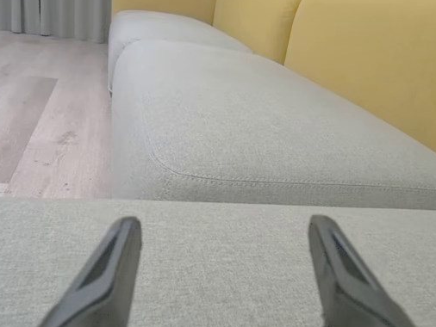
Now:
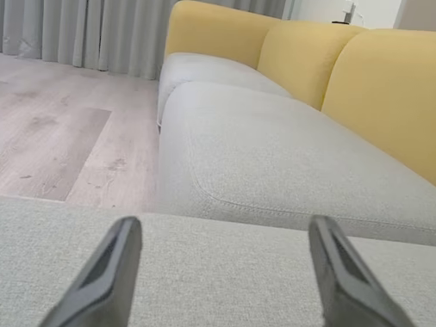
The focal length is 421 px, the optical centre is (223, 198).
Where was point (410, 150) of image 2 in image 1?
[384, 101]
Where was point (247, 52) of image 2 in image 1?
[200, 7]
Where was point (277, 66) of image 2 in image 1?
[234, 20]
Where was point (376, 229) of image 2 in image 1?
[360, 193]
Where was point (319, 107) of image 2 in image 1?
[281, 61]
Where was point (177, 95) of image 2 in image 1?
[125, 56]
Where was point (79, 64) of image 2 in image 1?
[19, 29]
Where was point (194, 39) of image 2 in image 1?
out of view
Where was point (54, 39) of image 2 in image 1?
out of view
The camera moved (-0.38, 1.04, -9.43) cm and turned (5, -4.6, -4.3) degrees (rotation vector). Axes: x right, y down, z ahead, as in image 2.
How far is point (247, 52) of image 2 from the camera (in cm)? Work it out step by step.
Match in image 1: (200, 7)
Lens distortion: small
With the camera's turn undone = (200, 7) rotated by (-5, 4.6, 4.3) degrees = (247, 50)
Disparity in y = 50 - 52 = -2 px, too small to triangulate
Estimated depth ~ 278.3 cm
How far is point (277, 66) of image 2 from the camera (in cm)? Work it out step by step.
Match in image 1: (234, 20)
Lens distortion: small
With the camera's turn undone = (234, 20) rotated by (-5, 4.6, 4.3) degrees = (279, 63)
Disparity in y = 63 - 66 = -3 px, too small to triangulate
Estimated depth ~ 233.8 cm
